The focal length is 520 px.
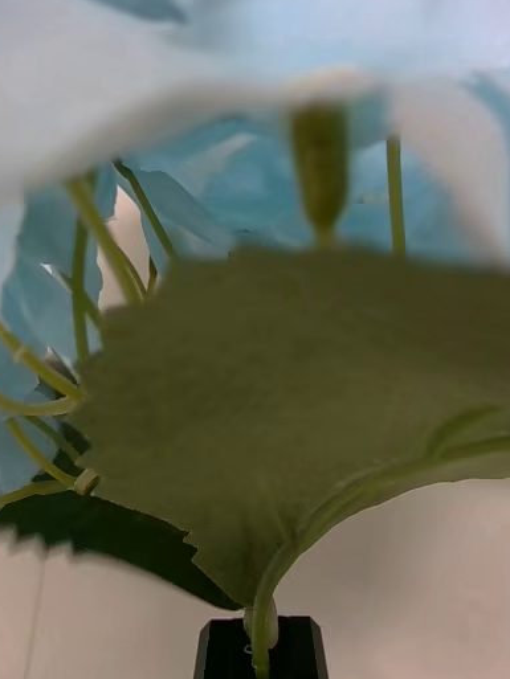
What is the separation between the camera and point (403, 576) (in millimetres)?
123

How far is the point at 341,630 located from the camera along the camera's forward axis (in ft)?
0.41

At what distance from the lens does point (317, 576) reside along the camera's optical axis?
0.419 feet

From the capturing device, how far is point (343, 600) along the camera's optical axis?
12.5 cm

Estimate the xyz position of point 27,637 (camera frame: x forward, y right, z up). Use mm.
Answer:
(144, -66, -87)

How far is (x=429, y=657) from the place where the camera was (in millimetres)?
118

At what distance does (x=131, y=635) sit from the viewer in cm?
13.6

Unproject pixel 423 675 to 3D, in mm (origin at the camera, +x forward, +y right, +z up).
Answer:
(117, 40, -80)

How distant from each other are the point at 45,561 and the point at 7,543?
14 mm

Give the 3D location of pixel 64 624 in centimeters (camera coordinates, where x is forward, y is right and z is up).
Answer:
(14.2, -5.4, -8.1)

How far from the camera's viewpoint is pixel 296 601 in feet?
0.42

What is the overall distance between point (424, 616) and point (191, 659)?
2.42 inches

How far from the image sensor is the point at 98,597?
0.14m

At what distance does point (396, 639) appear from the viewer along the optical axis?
0.12m
